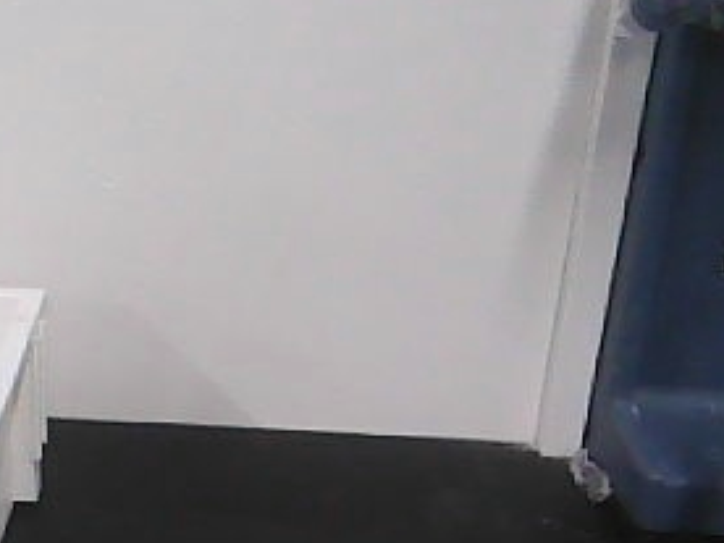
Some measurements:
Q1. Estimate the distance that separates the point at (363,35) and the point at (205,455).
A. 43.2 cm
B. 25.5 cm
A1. B.

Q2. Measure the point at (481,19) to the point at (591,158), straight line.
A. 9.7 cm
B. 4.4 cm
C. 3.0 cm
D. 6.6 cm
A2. A.

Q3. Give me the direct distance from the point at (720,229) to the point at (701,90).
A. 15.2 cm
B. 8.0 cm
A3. B.

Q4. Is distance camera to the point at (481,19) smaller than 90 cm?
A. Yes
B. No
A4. A.

